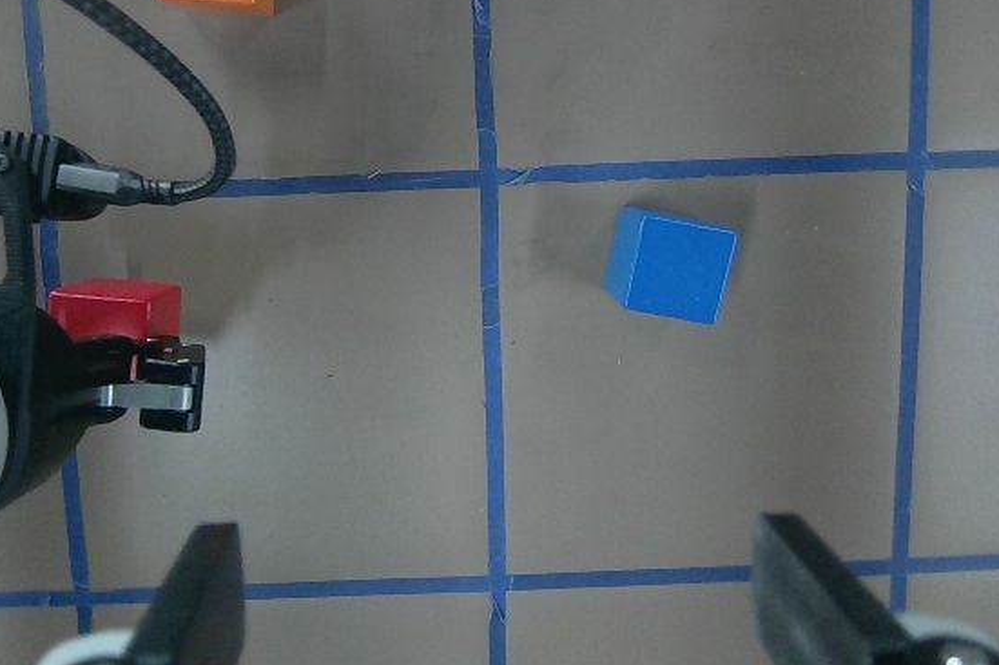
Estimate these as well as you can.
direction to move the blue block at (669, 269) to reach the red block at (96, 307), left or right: left
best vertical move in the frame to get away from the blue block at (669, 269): down
